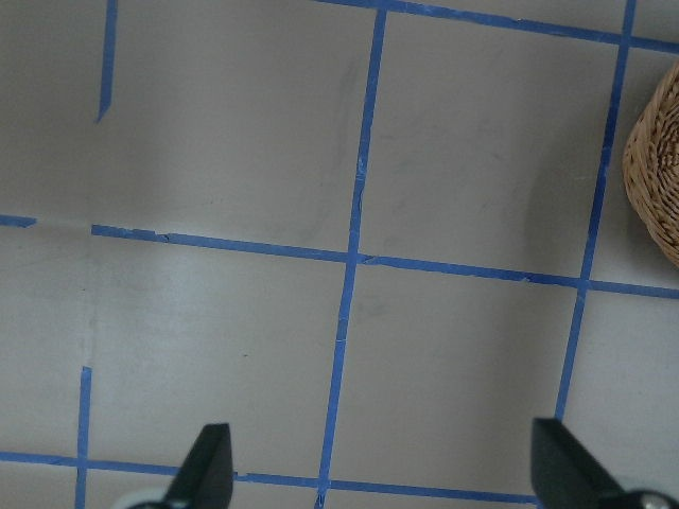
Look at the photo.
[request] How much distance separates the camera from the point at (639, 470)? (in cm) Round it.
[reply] 53 cm
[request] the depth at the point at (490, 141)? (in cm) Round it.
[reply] 47 cm
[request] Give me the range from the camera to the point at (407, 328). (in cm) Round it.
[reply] 49 cm
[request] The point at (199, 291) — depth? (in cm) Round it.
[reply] 48 cm
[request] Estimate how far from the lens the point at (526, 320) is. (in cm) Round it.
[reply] 50 cm
